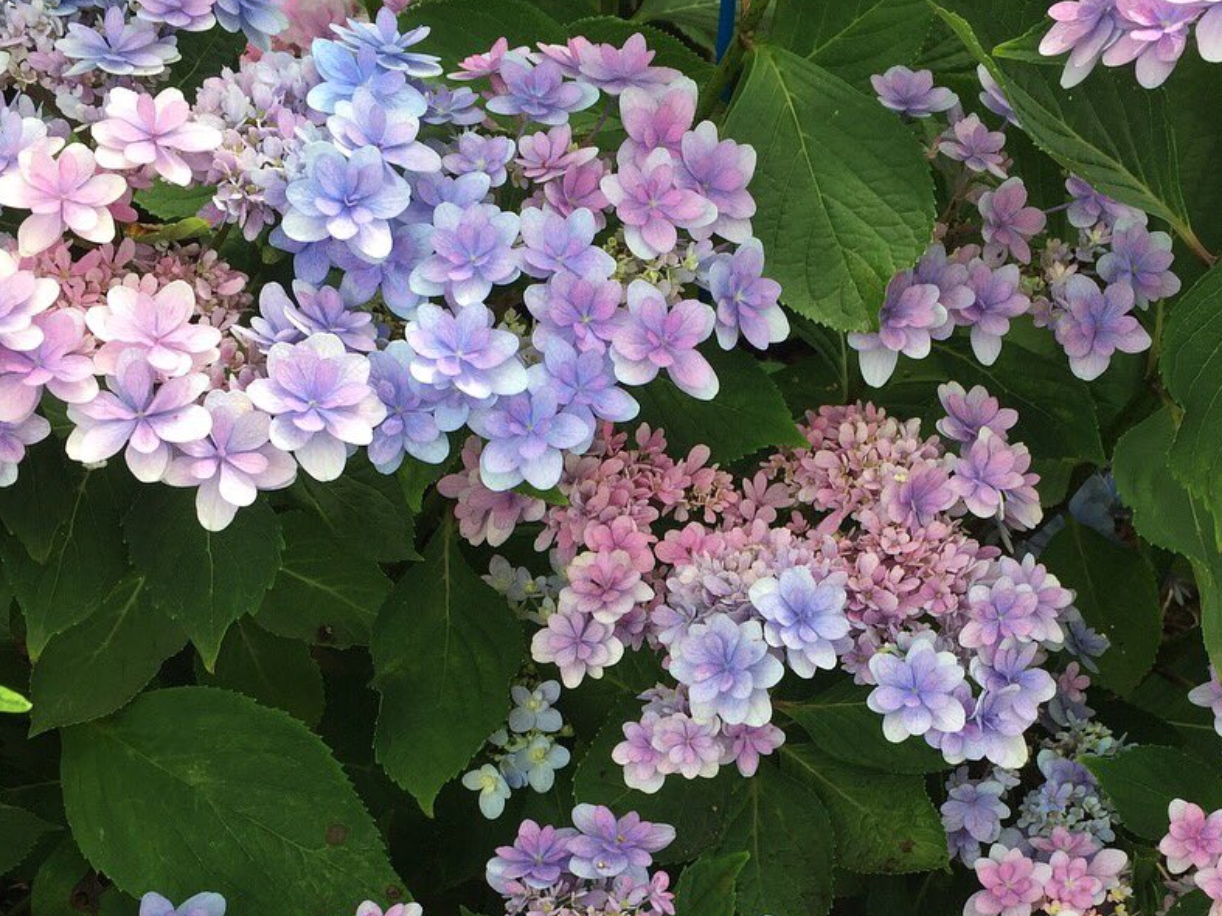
Let's figure out how wide the lavender hydrangea flower cluster near (1011, 252) is.
14.0 centimetres
